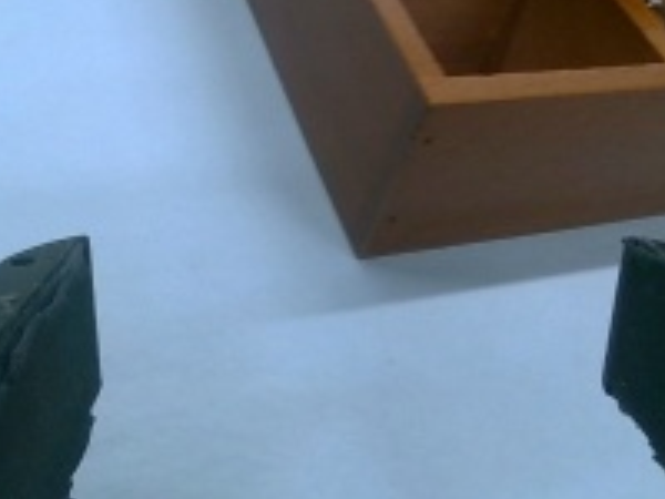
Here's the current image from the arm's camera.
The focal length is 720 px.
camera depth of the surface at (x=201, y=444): 5.5 in
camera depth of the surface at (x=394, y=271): 6.9 in
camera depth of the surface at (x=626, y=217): 8.0 in
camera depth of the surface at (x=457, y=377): 6.4 in
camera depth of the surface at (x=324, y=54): 7.0 in
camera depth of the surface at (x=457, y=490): 5.7 in
